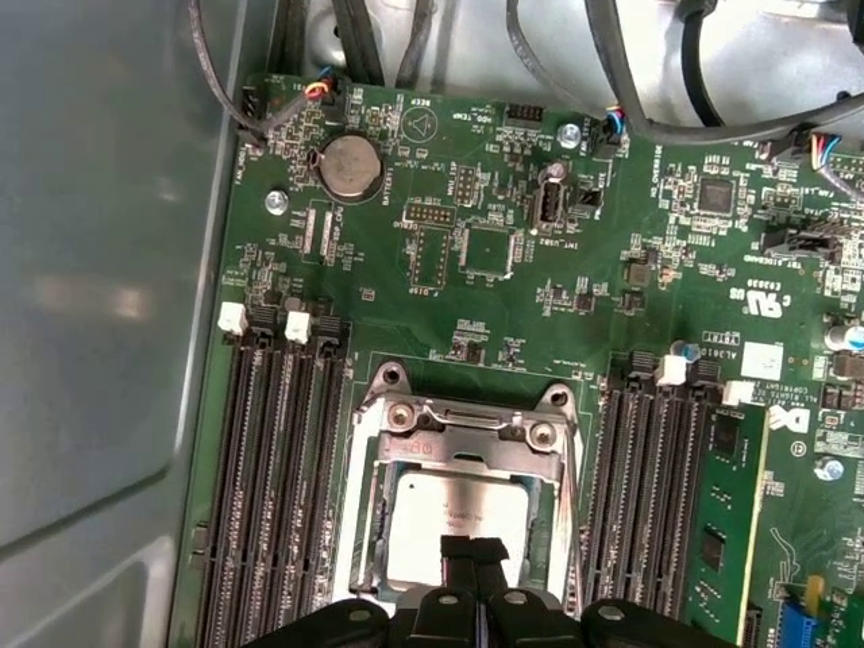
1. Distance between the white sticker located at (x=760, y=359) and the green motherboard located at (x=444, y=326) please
4.2 in.
